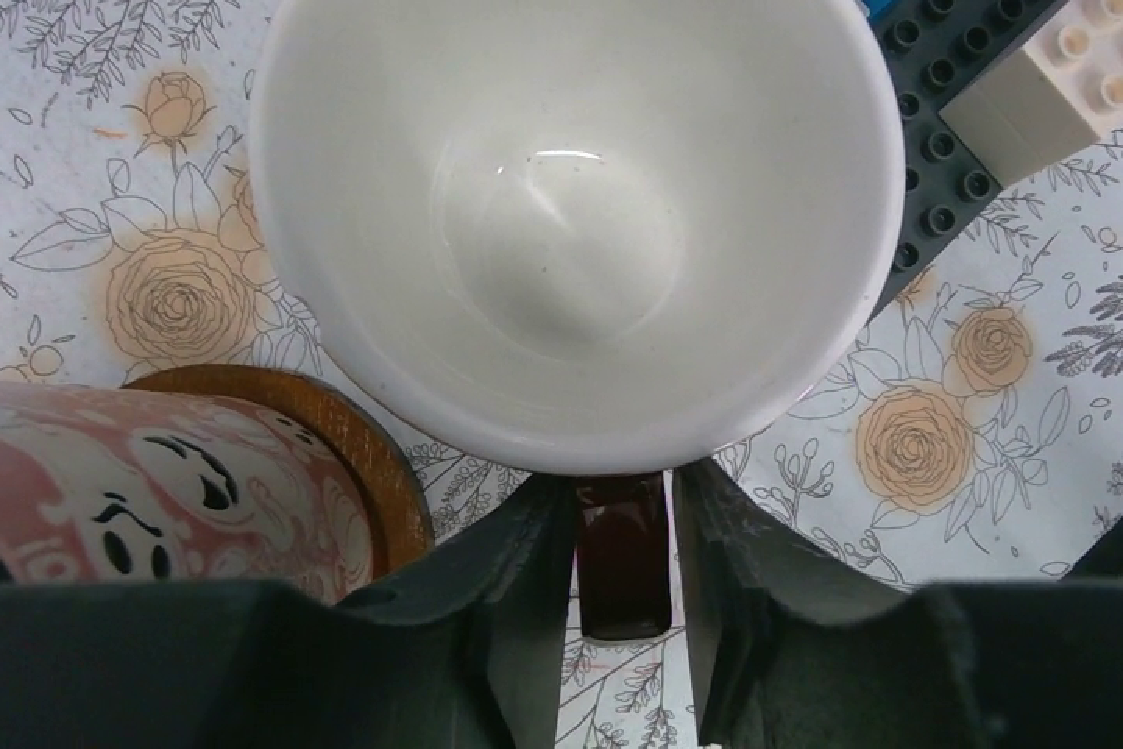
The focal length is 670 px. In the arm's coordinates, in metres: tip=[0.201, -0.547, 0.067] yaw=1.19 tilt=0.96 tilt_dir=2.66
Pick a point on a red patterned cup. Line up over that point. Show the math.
Red patterned cup: pixel (144, 484)
Going straight down, the gripper lands at: (626, 466)
Offset right in the image: about -0.076 m
Offset up in the image: about -0.001 m
Image right, in the arm's axes = (cos(yaw), sin(yaw)) = (cos(1.19), sin(1.19)) = (0.372, 0.928)
Image up, in the arm's axes = (-sin(yaw), cos(yaw)) = (-0.928, 0.372)
Move = offset right * image right + offset up * image up = -0.076 * (0.372, 0.928) + (-0.001) * (-0.928, 0.372) = (-0.027, -0.071) m
New position = tip + move = (0.201, -0.547) + (-0.027, -0.071) = (0.174, -0.618) m
Length of the move = sqrt((-0.027)^2 + (-0.071)^2) = 0.076 m
Lined up before moving (within 0.02 m)? 0.076 >= 0.02, so no
